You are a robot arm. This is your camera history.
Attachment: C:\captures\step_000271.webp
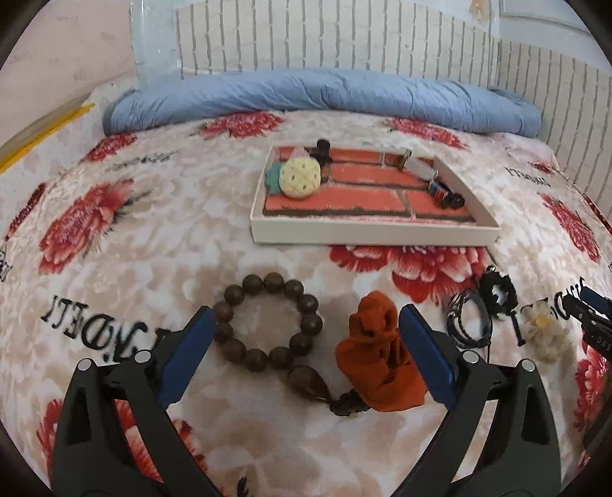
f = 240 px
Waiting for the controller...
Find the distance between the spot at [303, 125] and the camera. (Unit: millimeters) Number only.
599
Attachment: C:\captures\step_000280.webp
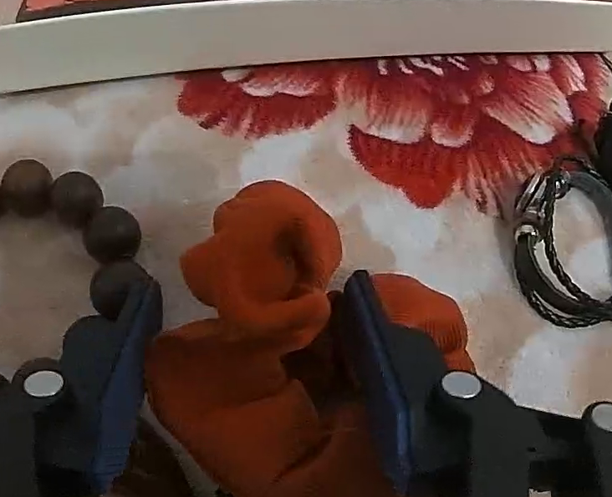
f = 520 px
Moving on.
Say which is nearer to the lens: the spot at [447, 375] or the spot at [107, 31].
spot at [447, 375]
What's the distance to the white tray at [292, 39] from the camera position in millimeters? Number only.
196
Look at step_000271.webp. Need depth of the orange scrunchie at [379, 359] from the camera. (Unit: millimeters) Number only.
127
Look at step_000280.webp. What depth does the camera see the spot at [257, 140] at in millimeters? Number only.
190
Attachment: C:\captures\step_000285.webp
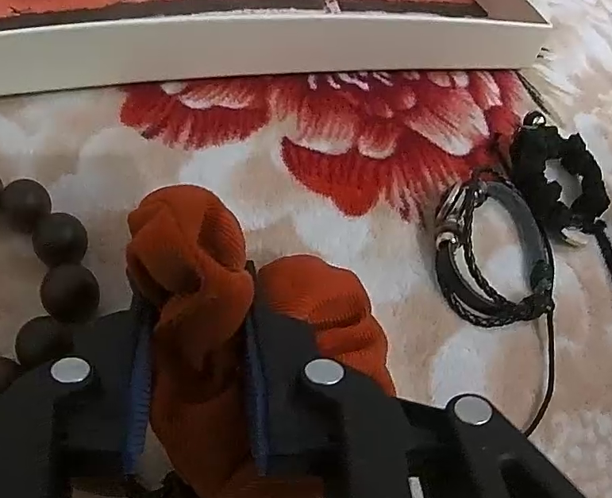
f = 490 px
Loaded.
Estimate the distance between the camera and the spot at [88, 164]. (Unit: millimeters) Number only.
173
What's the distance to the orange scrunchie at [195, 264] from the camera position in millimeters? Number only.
92
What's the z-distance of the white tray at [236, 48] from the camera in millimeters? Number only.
194
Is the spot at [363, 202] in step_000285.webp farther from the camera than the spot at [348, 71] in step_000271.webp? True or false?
false
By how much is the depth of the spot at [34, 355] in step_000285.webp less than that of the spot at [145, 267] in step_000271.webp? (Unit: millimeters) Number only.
107
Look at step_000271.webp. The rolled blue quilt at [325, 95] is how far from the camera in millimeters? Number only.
688
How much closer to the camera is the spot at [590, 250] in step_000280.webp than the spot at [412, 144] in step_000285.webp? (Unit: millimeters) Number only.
39
